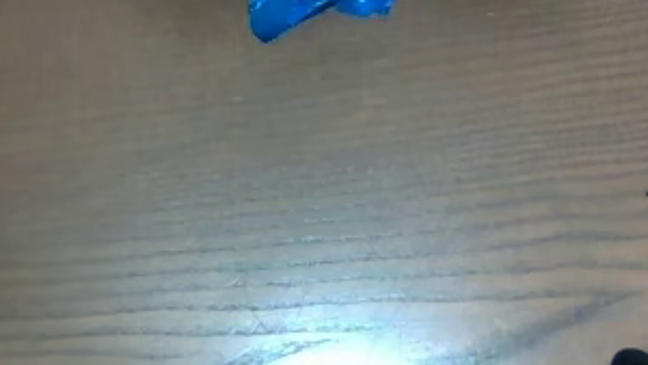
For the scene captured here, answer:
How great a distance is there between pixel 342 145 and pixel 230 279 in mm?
69

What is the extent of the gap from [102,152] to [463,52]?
0.474ft

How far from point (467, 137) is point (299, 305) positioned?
0.093m

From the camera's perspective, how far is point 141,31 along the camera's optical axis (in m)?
0.264

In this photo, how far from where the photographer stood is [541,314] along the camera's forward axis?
0.285 meters

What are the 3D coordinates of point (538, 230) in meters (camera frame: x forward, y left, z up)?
(0.280, -0.082, -0.018)

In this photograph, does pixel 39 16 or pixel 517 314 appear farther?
pixel 517 314

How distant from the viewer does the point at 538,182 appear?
0.278 meters

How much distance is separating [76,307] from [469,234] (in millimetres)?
158

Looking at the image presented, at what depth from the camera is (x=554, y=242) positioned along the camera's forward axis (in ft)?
0.923

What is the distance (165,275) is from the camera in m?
0.276

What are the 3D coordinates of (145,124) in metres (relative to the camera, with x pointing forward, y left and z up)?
(0.268, 0.070, 0.023)

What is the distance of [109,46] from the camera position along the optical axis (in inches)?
10.39

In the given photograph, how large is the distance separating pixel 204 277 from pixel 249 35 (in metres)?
0.096

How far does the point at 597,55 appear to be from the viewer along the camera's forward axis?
0.273 metres

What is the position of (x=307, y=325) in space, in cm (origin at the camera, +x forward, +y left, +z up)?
(28.2, 0.7, -5.6)

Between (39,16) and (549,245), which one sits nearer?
(39,16)

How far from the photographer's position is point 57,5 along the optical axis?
0.261 m

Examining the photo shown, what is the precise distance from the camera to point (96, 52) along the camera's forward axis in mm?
264

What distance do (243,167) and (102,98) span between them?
6.1 centimetres
